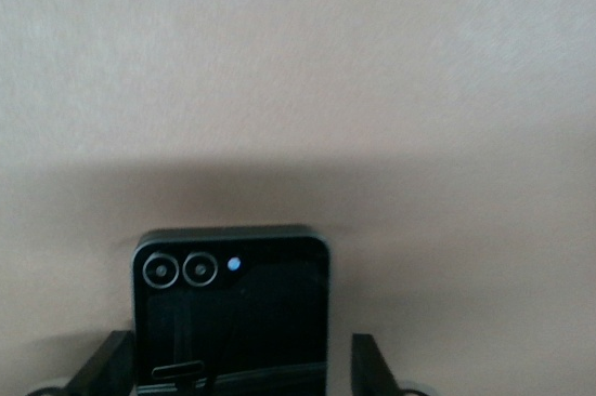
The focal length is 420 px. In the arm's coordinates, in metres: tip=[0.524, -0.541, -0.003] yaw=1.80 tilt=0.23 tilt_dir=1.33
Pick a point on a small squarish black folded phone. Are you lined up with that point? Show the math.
Small squarish black folded phone: pixel (234, 335)
Going straight down, the gripper lands at: (242, 347)
Offset right in the image ≈ -0.004 m
Offset up in the image ≈ 0.013 m
Image right, in the arm's axes = (cos(yaw), sin(yaw)) = (cos(1.80), sin(1.80)) = (-0.227, 0.974)
Image up, in the arm's axes = (-sin(yaw), cos(yaw)) = (-0.974, -0.227)
Move = offset right × image right + offset up × image up = -0.004 × (-0.227, 0.974) + 0.013 × (-0.974, -0.227) = (-0.012, -0.007) m
Goal = tip + move = (0.524, -0.541) + (-0.012, -0.007) = (0.512, -0.548) m
Distance to move = √((-0.012)² + (-0.007)²) = 0.014 m
Lined up (within 0.02 m)? 0.014 < 0.02, so yes
